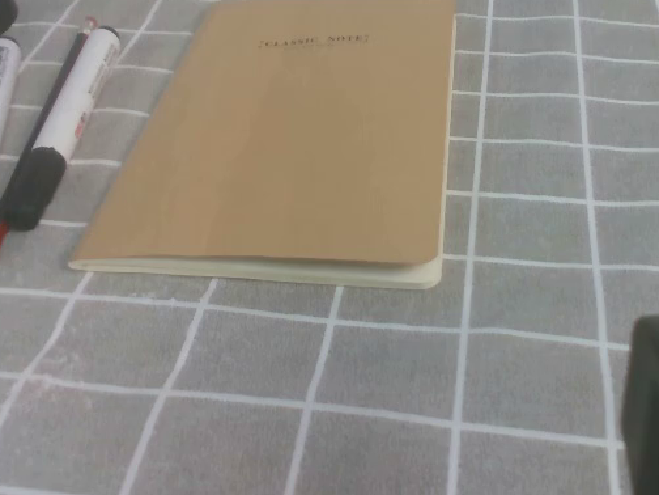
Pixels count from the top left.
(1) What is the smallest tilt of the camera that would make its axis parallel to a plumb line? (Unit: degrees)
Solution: roughly 46°
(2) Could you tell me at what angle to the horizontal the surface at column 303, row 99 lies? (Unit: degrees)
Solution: roughly 3°
